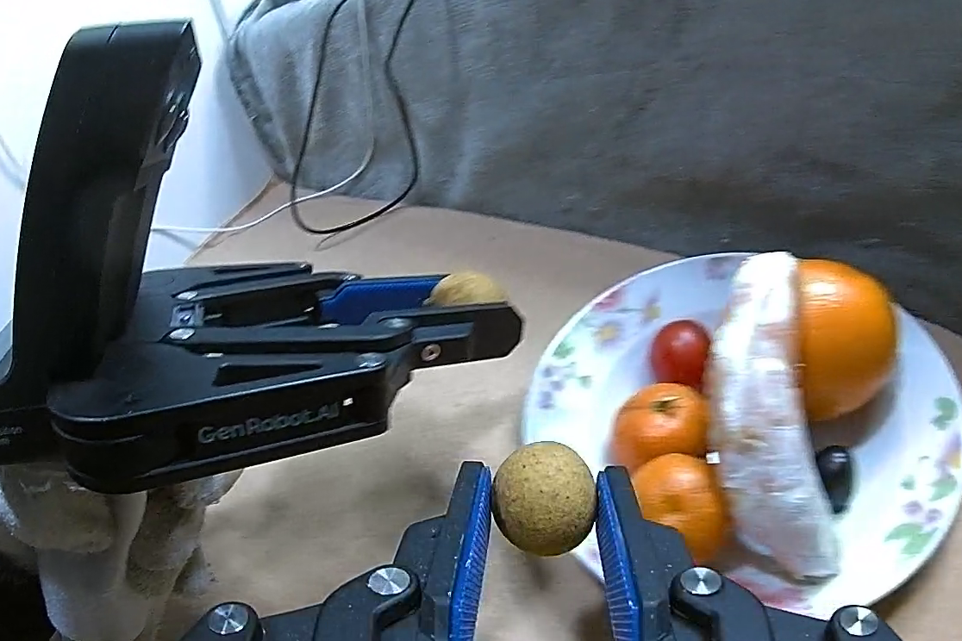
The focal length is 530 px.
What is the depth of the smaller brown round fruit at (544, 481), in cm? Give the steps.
Real size ≈ 2.8 cm
Edges: (544, 441), (544, 556)
Size in the image = 556 - 441 = 115 px
Depth = focal length × real size / size in the image = 530 × 2.8 / 115 = 12.9 cm
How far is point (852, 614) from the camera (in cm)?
6.5
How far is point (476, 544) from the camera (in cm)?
9.7
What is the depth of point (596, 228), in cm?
33.2
